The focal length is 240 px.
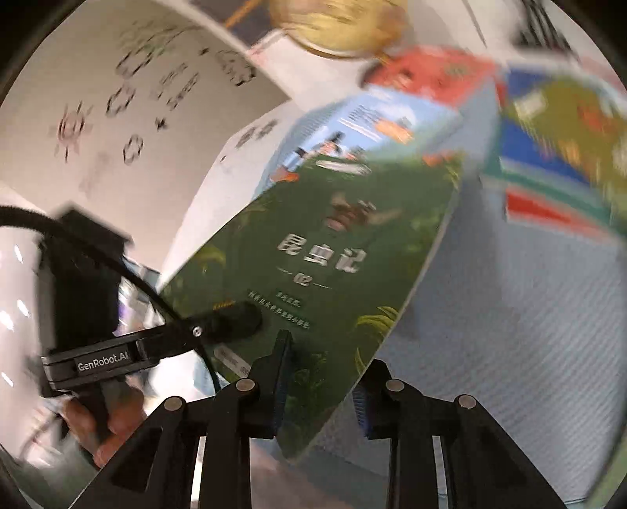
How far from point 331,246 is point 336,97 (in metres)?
0.377

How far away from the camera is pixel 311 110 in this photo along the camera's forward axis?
1.283 feet

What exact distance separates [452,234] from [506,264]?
0.141 feet

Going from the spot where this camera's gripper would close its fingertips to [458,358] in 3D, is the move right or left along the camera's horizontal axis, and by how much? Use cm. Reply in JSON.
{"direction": "right", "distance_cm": 8.0}

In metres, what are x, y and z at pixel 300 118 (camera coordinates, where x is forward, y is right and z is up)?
(0.398, -0.030, 0.308)

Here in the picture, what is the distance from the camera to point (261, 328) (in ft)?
0.436

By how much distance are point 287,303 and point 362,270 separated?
4.6 cm

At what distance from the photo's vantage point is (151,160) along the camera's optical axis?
1110 mm

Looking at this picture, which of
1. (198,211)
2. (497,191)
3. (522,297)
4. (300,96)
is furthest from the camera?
(198,211)

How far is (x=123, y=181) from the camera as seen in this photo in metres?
1.003

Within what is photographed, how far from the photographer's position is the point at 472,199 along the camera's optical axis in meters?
0.140

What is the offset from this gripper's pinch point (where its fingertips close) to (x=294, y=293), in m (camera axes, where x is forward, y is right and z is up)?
(0.011, -0.013, 0.026)

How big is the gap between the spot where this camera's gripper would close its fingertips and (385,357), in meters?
0.048

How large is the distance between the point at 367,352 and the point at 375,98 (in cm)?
30.1

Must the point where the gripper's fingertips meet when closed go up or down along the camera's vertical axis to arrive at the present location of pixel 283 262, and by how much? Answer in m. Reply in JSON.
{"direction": "up", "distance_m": 0.045}

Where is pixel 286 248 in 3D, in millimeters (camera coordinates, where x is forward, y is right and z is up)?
(159, -19, 19)

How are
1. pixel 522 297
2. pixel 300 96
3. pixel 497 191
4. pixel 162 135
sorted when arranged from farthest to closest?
pixel 162 135, pixel 300 96, pixel 497 191, pixel 522 297

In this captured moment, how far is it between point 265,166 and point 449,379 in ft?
1.345

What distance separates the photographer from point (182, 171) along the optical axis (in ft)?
4.222

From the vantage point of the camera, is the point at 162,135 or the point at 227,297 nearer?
the point at 227,297

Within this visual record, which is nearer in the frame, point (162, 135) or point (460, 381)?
point (460, 381)

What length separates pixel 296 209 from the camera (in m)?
0.176

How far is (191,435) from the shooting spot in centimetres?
6.0

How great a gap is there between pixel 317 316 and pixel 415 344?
6.4cm

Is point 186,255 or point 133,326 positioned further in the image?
point 133,326

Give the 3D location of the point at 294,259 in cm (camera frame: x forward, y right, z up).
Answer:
(15.3, -1.4, 1.1)

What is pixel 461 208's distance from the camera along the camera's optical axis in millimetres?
144
